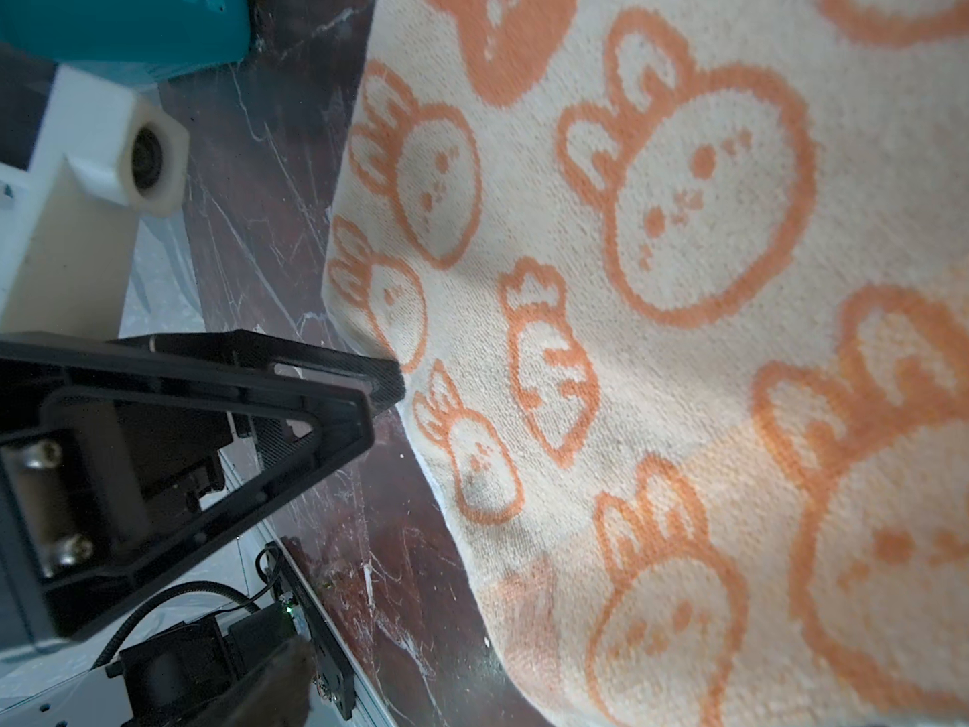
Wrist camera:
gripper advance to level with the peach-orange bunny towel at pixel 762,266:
3 cm
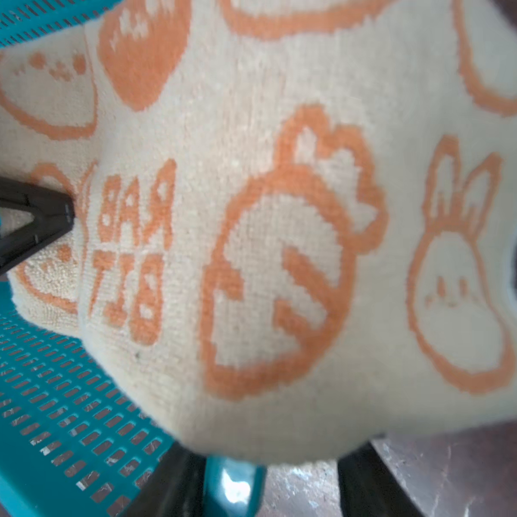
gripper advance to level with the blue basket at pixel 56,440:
4 cm
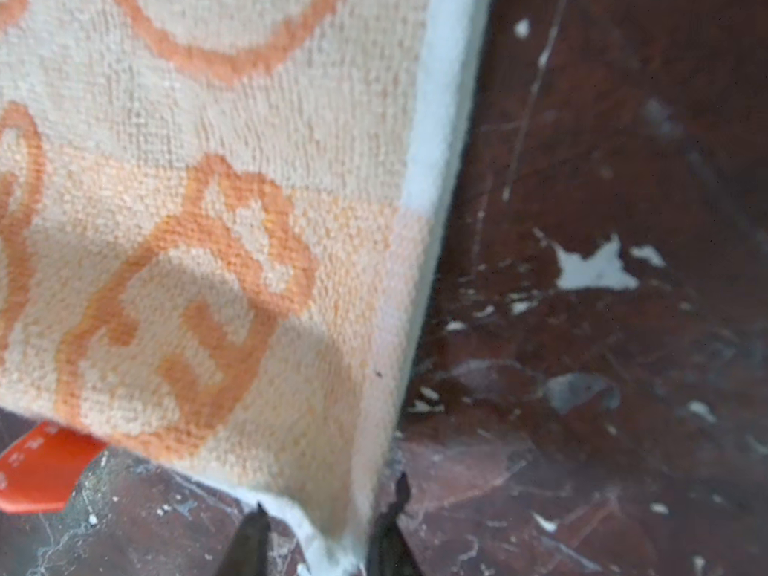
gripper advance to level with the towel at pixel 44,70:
4 cm
